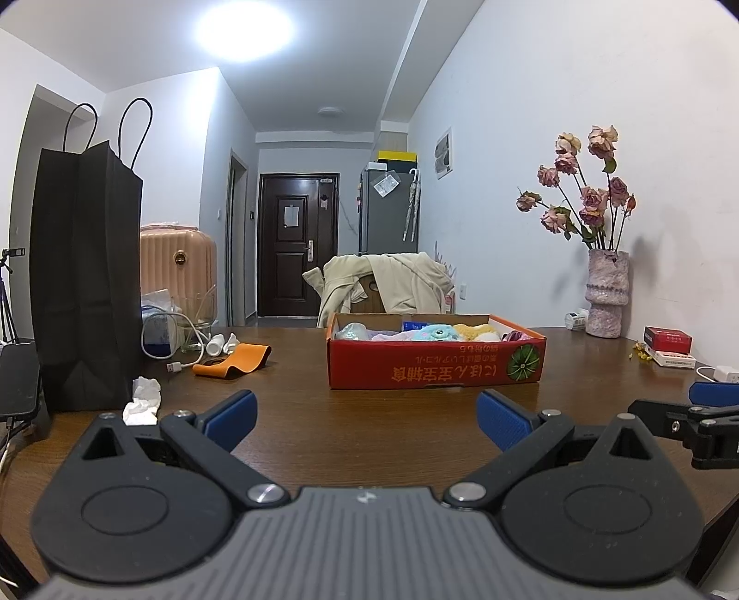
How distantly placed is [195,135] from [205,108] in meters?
0.280

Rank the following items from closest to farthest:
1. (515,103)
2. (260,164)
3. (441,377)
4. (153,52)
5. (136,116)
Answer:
(441,377), (515,103), (153,52), (136,116), (260,164)

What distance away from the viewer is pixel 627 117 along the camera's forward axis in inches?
26.40

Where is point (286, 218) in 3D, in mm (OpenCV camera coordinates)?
(-1199, -1301, 4802)

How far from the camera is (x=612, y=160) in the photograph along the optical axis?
0.591m

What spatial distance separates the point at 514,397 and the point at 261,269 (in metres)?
4.817

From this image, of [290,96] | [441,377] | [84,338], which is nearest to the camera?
[84,338]

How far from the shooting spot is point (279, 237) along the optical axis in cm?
483.0

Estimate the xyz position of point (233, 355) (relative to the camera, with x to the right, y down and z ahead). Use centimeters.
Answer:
(-22.9, 8.0, 54.6)

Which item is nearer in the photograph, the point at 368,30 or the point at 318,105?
the point at 368,30

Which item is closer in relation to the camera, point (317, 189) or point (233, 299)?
point (233, 299)

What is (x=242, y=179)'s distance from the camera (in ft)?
13.086

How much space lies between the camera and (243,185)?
13.176 feet

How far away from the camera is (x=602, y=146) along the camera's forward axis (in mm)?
557

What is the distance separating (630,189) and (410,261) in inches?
34.99

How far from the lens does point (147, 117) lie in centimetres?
235.7

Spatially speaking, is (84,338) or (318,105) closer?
(84,338)

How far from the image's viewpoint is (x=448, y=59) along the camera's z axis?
6.939 ft

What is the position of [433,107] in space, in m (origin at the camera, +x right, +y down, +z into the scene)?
(0.561, -1.768, 2.636)

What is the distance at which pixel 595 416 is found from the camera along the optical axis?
352 millimetres

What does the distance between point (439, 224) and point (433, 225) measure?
7.51 inches

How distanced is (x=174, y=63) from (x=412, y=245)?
2.919 m

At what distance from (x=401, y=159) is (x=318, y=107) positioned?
133.2 cm
